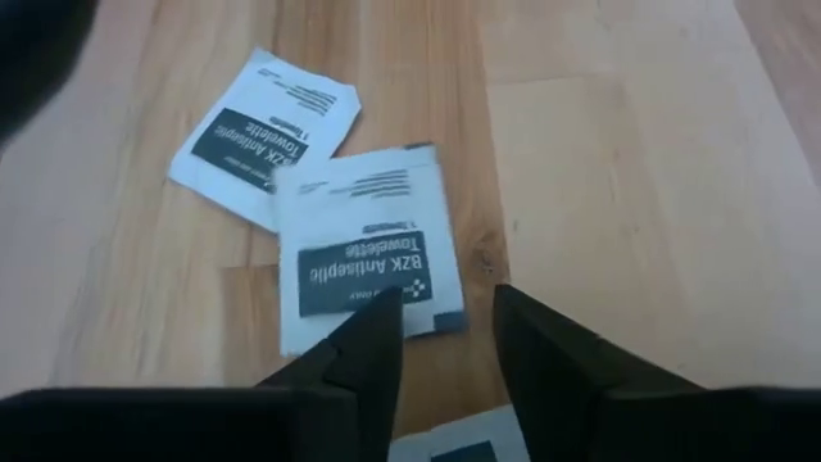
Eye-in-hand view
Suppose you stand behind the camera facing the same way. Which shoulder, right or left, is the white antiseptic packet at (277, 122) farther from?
Right.
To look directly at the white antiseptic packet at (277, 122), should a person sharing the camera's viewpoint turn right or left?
Left.
